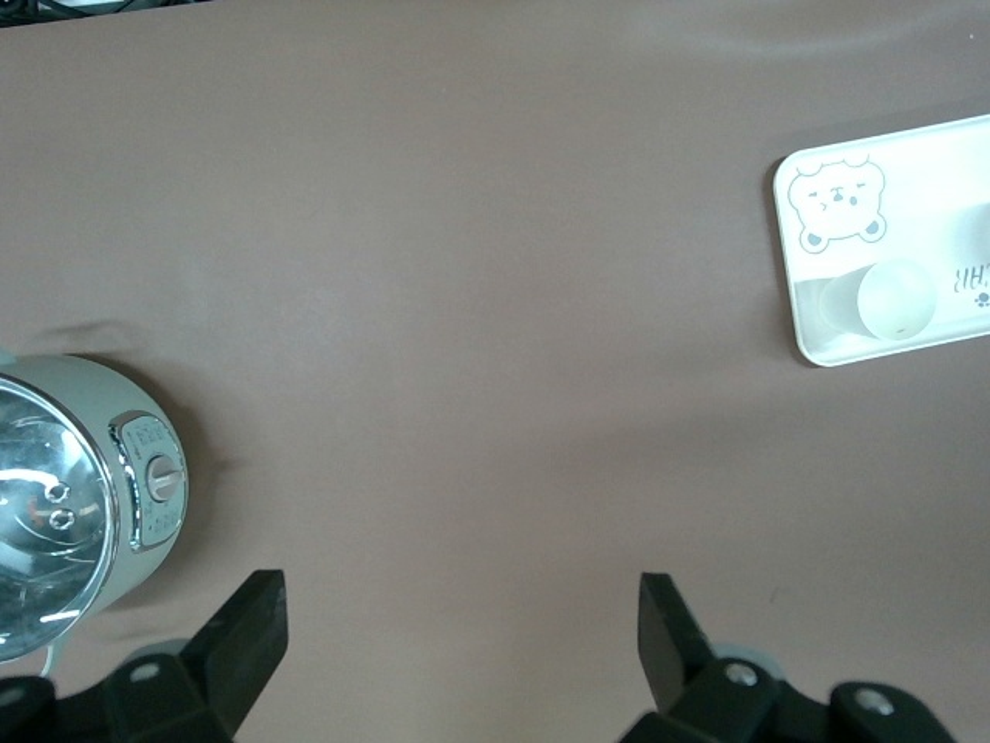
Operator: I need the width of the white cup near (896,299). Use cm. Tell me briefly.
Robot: Probably around 6.7 cm.
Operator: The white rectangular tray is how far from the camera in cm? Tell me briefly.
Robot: 61.6 cm, roughly.
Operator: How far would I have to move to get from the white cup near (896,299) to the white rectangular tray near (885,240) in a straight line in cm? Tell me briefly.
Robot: ~11.1 cm
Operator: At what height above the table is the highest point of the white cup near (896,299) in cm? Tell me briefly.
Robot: Its top is 8.3 cm up.
